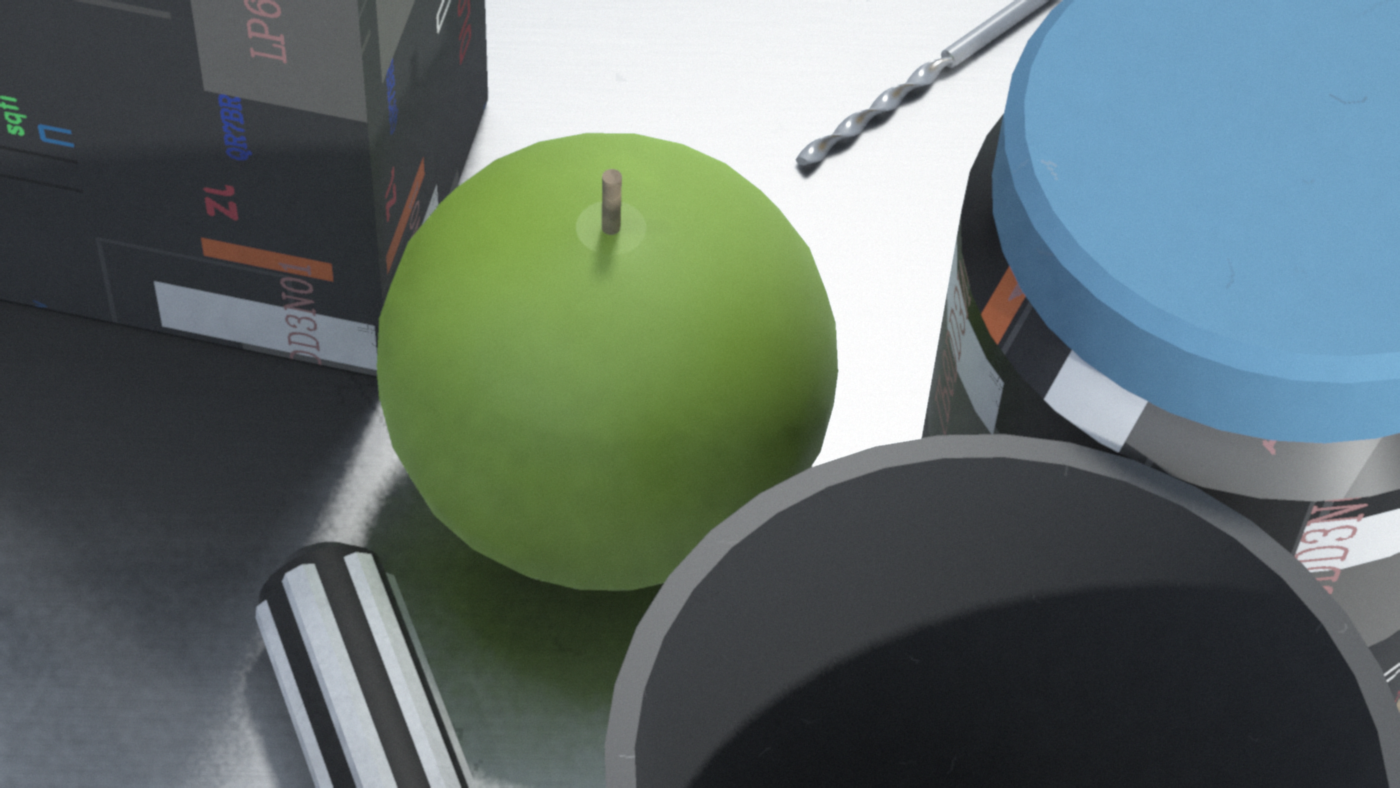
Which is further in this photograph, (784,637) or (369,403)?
(369,403)

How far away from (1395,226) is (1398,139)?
1.3 cm

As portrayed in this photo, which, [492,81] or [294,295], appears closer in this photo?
[294,295]

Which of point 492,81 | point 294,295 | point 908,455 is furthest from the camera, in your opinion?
point 492,81

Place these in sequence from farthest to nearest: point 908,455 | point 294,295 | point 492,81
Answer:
1. point 492,81
2. point 294,295
3. point 908,455

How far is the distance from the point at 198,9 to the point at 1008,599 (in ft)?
0.427

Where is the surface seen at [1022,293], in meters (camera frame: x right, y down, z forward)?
(0.036, -0.011, 0.324)

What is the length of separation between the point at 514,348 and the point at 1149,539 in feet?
0.302

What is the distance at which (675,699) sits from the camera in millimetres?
305

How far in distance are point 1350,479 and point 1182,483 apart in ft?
0.064

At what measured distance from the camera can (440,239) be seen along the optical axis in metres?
0.379

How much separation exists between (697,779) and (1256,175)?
0.091 m

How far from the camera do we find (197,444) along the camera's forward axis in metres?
0.419

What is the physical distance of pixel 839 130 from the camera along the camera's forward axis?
45.6 centimetres

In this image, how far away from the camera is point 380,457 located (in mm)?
419

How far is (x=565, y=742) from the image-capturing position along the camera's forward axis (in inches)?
15.46

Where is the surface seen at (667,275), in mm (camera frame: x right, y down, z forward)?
(-4, -15, 368)

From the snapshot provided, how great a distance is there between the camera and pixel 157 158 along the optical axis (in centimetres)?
39.6

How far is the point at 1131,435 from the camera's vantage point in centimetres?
31.6

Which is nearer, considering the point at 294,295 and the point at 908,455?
the point at 908,455

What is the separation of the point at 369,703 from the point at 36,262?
0.094 m

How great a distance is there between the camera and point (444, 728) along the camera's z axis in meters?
0.379

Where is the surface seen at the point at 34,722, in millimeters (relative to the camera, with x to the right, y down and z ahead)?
(-91, 45, 391)
